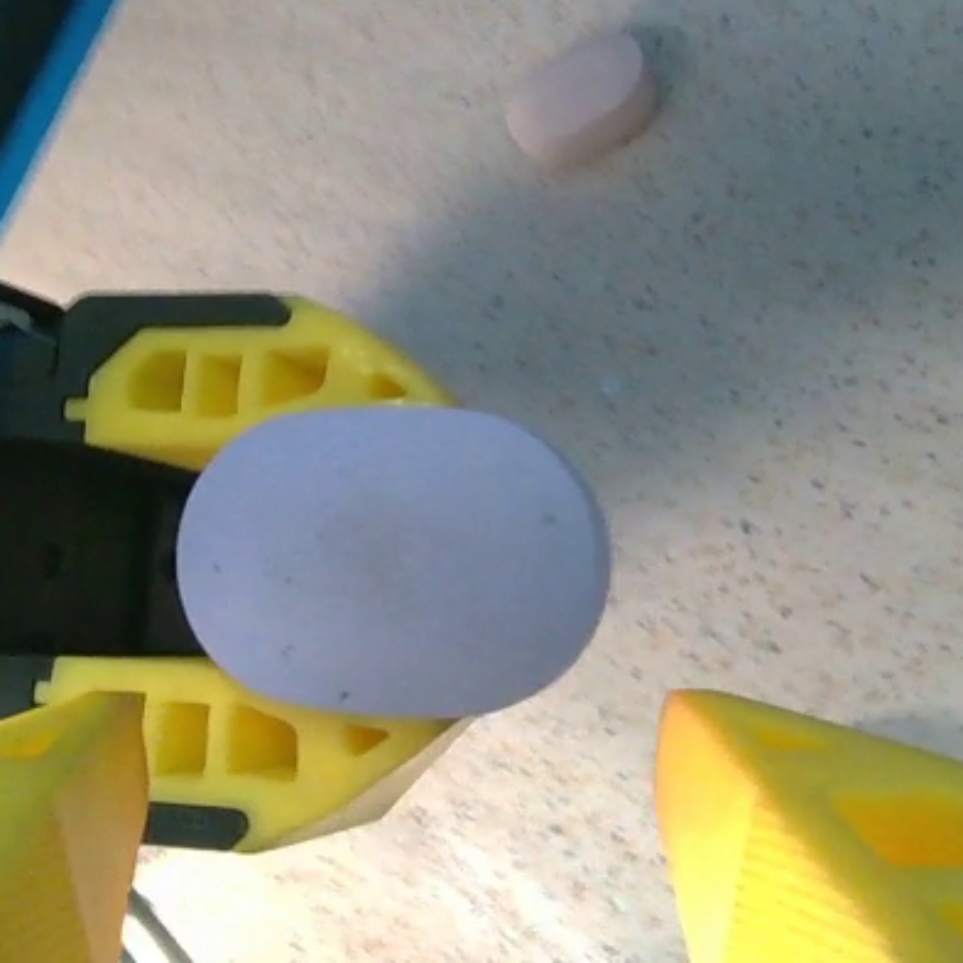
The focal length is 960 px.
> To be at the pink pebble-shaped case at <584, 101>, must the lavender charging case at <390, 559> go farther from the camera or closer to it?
Farther.
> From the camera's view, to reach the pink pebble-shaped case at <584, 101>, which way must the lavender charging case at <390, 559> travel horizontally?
Right.
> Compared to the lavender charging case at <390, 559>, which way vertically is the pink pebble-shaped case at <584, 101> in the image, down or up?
Up.
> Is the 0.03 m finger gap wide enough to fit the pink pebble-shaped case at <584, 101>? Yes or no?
No.
